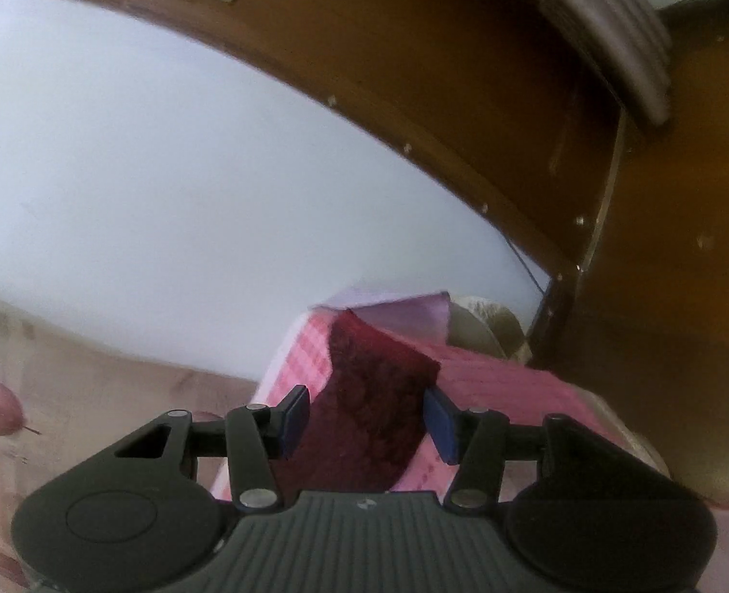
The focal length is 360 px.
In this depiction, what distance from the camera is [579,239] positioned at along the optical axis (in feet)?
1.970

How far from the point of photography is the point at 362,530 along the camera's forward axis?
4.7cm

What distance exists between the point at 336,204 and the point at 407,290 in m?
0.154

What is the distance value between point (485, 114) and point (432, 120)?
0.335 ft

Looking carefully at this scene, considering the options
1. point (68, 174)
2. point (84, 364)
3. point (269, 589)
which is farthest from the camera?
point (84, 364)

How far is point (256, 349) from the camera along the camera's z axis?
444 millimetres

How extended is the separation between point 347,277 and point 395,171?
0.156 m

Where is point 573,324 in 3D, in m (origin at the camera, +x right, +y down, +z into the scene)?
(0.406, 0.052, 0.610)

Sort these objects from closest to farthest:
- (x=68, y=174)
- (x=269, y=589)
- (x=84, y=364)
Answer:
(x=269, y=589), (x=68, y=174), (x=84, y=364)

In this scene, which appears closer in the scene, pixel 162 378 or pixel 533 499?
pixel 533 499

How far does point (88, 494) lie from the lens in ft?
0.142

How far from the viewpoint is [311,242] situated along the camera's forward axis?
1.451 ft

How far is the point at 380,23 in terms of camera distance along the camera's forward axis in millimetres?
401

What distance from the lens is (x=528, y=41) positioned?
1.565ft

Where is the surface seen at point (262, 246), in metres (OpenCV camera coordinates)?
(-0.124, -0.062, 0.423)

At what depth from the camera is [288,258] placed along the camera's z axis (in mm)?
437

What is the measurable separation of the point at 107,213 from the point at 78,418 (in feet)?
0.929

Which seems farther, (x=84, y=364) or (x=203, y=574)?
(x=84, y=364)

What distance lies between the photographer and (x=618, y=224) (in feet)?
1.912

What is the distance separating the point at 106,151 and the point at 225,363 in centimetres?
31.9

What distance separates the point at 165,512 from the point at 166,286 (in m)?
0.408

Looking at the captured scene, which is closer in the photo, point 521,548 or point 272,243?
point 521,548

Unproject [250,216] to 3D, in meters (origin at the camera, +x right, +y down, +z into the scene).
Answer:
(-0.137, -0.098, 0.413)
